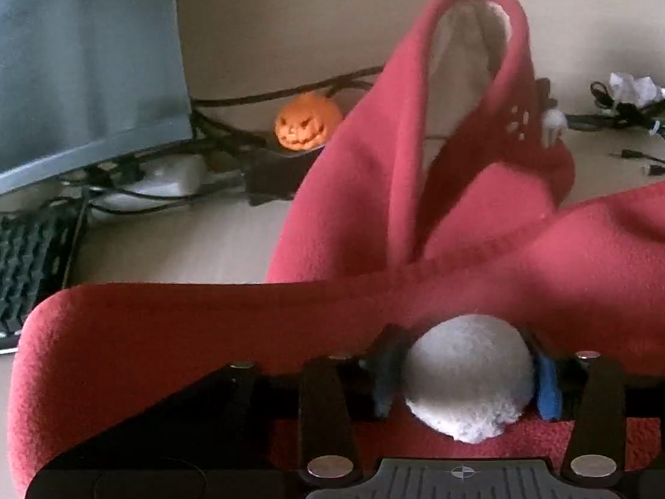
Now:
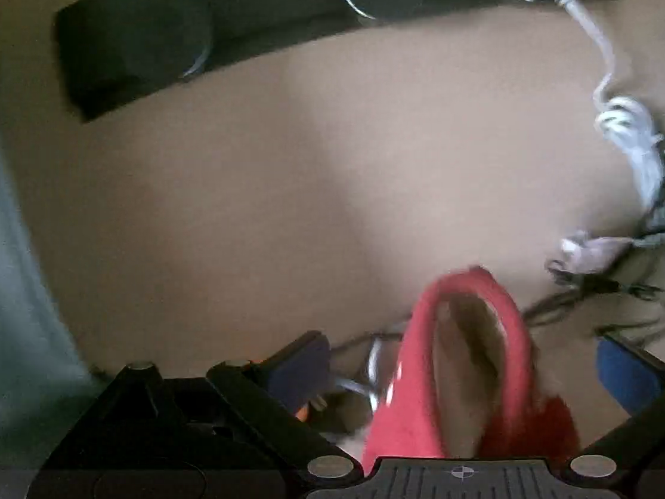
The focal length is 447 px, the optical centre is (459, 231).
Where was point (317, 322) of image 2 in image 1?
[373, 71]
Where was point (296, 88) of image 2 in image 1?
out of view
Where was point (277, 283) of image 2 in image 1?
[348, 27]
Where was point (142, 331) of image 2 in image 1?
[212, 48]
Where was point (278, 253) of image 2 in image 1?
[357, 0]
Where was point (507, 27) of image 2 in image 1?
out of view
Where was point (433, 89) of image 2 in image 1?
out of view
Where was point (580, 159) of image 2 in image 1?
[641, 9]
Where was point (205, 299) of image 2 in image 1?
[280, 27]
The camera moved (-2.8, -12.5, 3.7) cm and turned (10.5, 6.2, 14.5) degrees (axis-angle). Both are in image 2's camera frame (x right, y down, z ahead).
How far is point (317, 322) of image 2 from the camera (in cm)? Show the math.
Match in image 1: (373, 71)
Lens distortion: too large to triangulate
Estimated depth ≈ 36.5 cm
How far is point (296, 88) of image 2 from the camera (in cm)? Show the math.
Match in image 1: out of view, so can't triangulate
Estimated depth ≈ 29.9 cm
